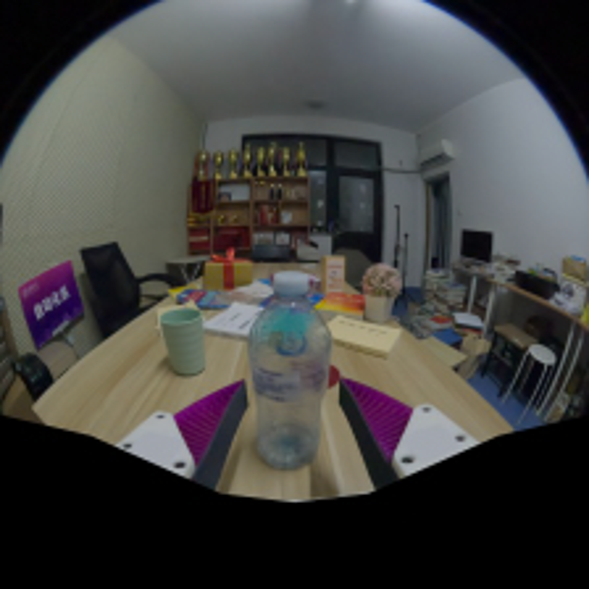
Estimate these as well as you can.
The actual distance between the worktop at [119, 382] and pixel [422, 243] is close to 4.29 m.
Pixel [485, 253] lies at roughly 1.88 m from the camera.
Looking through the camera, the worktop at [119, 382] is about 0.30 m away.
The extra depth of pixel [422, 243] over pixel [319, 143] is 0.50 m.
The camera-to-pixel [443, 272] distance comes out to 2.18 m.
